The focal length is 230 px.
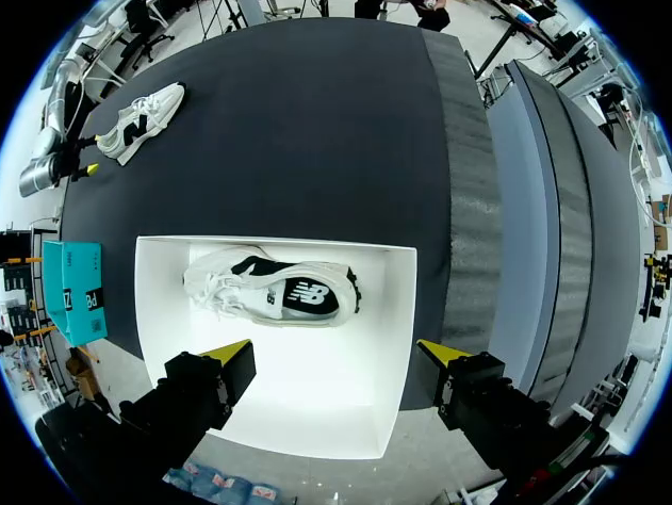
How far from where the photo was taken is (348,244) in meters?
0.226

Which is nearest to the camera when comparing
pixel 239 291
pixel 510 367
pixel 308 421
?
pixel 239 291

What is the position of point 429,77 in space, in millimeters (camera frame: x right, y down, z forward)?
(213, -403, 365)

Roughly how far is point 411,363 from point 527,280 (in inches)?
12.59

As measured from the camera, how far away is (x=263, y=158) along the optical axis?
0.370m

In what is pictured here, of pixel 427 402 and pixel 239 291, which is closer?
pixel 239 291

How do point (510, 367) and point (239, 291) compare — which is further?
point (510, 367)

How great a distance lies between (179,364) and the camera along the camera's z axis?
6.8 cm

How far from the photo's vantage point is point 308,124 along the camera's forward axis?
0.369 m

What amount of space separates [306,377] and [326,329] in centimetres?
10.4

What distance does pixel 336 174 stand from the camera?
1.201 ft

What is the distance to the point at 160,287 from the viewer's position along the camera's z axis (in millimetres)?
285

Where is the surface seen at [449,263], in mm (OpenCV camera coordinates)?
(200, 19, 359)

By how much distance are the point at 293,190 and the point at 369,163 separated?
0.137 m

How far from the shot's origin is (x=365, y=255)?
0.362 meters

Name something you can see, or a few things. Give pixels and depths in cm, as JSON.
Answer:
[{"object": "white shoebox", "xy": [316, 402], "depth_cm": 35.8}]

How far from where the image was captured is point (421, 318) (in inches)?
14.18

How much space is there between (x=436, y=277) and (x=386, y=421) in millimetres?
247
